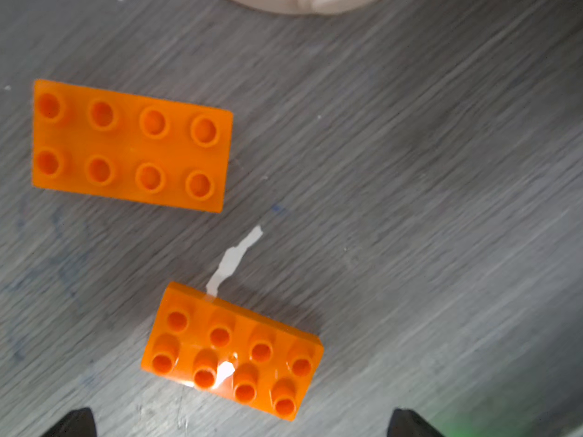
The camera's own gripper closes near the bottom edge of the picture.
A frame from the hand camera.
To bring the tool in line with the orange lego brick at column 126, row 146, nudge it left.
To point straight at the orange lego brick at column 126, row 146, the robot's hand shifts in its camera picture up.
